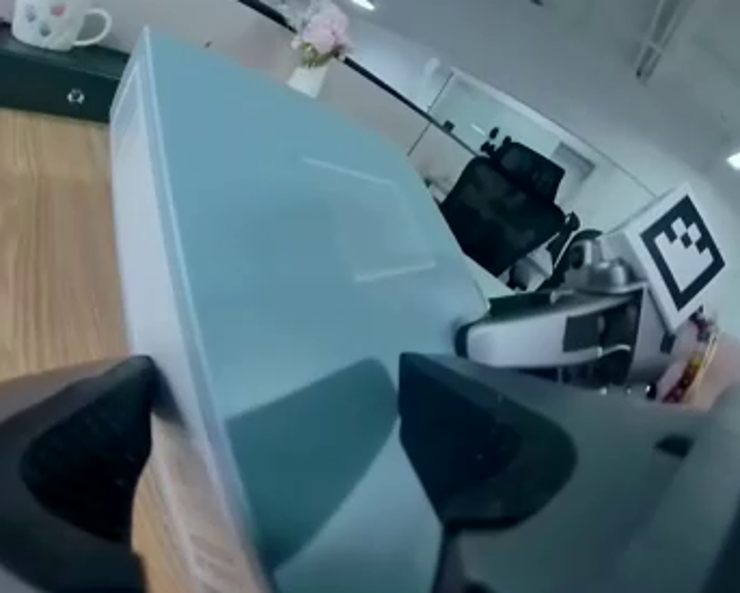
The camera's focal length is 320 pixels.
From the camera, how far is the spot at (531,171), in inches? Estimated at 53.0 in.
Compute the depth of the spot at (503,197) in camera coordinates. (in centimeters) Maybe 141.5 cm.
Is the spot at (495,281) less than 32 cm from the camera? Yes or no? no
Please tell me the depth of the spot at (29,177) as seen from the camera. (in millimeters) Roughly 168 mm from the viewpoint.
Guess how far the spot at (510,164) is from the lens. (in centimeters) The camera is 139.4 cm from the spot at (510,164).
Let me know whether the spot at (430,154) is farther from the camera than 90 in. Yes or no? no
